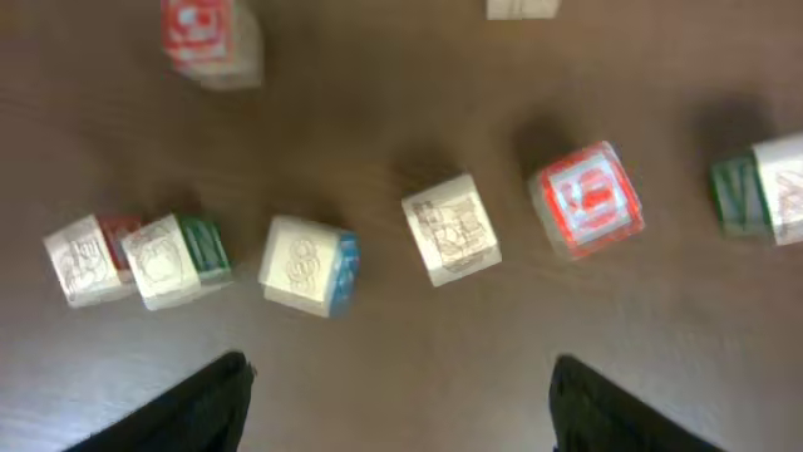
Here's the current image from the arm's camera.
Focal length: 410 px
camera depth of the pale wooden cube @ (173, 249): 18.2 cm
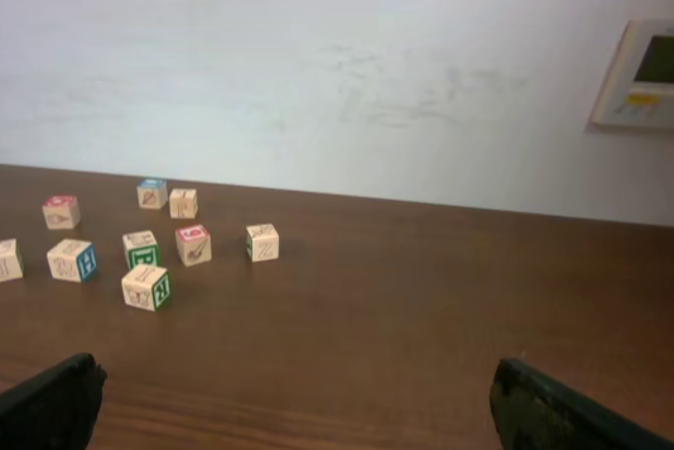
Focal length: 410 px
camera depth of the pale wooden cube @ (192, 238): 43.3 cm
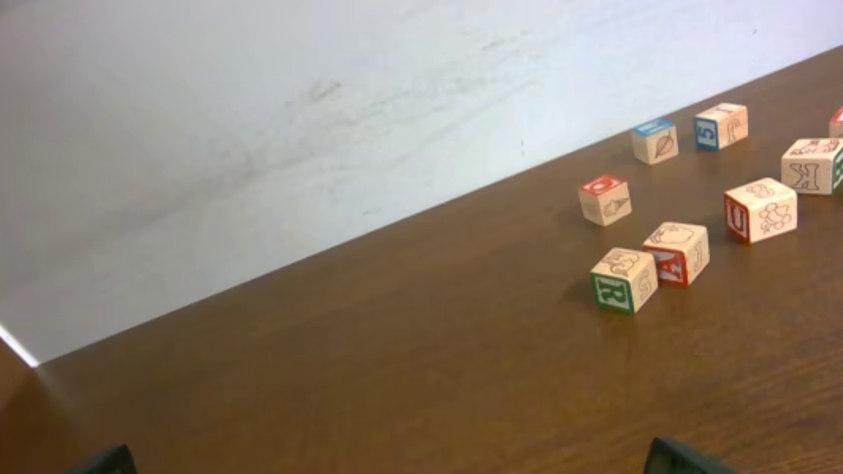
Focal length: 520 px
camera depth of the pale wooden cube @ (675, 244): 34.0 cm
